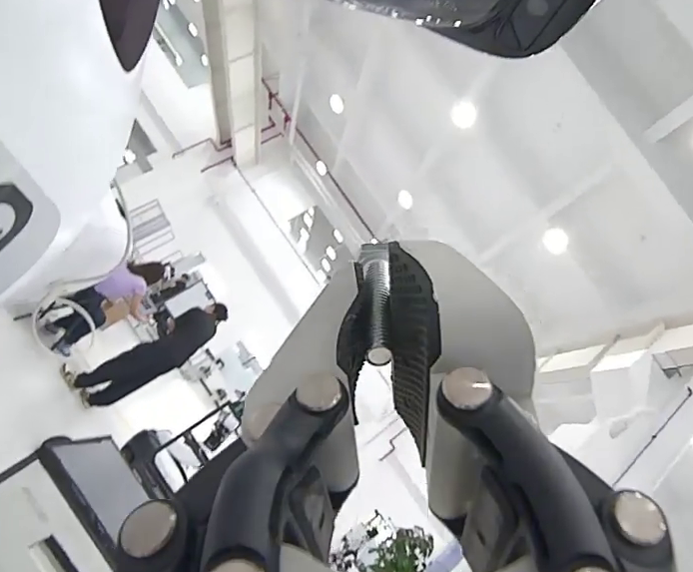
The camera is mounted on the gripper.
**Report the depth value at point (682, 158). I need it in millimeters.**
2792 mm

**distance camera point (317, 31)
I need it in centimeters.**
546.4 cm

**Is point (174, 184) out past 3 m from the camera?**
yes

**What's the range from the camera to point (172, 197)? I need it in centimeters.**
662.7 cm

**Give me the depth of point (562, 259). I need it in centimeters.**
423.9 cm

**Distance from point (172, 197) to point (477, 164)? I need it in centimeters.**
408.3 cm

